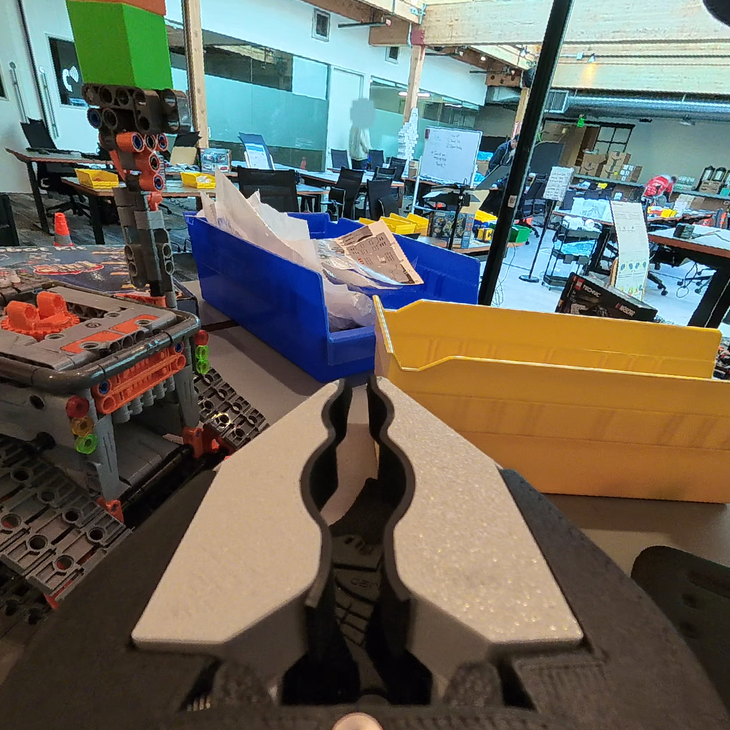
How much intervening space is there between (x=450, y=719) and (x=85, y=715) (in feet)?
0.144

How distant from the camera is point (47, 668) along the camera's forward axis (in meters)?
0.054

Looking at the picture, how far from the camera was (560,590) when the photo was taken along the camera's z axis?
0.216 feet

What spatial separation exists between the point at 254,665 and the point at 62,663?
0.025 metres

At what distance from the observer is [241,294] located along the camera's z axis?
0.499 metres

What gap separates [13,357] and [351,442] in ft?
0.733

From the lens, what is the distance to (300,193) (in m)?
4.840

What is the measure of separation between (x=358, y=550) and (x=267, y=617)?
0.169m

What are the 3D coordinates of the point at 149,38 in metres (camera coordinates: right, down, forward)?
(-0.085, -0.127, 0.200)

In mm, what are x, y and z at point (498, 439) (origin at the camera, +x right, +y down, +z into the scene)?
(84, 49, 283)

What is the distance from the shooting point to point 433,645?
63 millimetres

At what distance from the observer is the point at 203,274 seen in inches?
22.54

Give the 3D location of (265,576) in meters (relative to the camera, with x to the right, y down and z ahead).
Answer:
(-0.016, 0.034, 0.068)

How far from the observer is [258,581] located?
0.067 m

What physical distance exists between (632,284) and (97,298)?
2.189 metres

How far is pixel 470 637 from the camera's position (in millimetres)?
59

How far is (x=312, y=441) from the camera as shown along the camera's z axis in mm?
102
